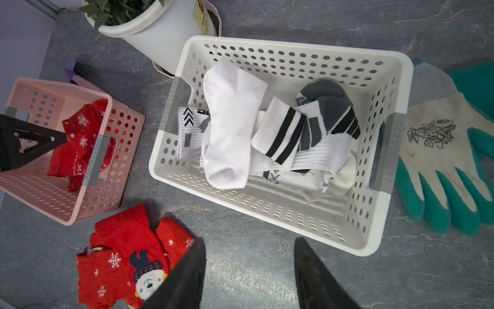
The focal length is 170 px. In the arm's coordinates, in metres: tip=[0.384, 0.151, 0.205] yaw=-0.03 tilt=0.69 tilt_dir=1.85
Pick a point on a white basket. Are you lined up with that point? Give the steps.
White basket: pixel (294, 222)
Spot straight below the gripper: (272, 215)
Error right in the picture: about 0.023 m
Error up in the picture: about -0.008 m
Picture right, in the arm's axes = (cos(yaw), sin(yaw)) = (cos(-0.03), sin(-0.03)) = (1.000, -0.030)
Picture up, in the arm's axes = (-sin(yaw), cos(yaw)) = (0.030, 1.000)
Move = error right * picture right + error up * picture up = 0.023 * (1.000, -0.030) + (-0.008) * (0.030, 1.000) = (0.023, -0.009) m
New position = tip + move = (0.384, 0.151) + (0.023, -0.009) = (0.407, 0.142) m
Distance to move = sqrt(0.023^2 + (-0.009)^2) = 0.025 m
Lined up (within 0.02 m)? 0.025 >= 0.02, so no
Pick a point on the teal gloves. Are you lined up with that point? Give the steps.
Teal gloves: pixel (440, 149)
Spot straight below the gripper: (272, 215)
Error right in the picture: about 0.203 m
Error up in the picture: about 0.073 m
Picture right, in the arm's axes = (cos(yaw), sin(yaw)) = (cos(-0.03), sin(-0.03)) = (1.000, -0.030)
Picture up, in the arm's axes = (-sin(yaw), cos(yaw)) = (0.030, 1.000)
Move = error right * picture right + error up * picture up = 0.203 * (1.000, -0.030) + 0.073 * (0.030, 1.000) = (0.205, 0.067) m
New position = tip + move = (0.384, 0.151) + (0.205, 0.067) = (0.589, 0.218) m
Distance to move = sqrt(0.205^2 + 0.067^2) = 0.216 m
Lined up (within 0.02 m)? 0.216 >= 0.02, so no
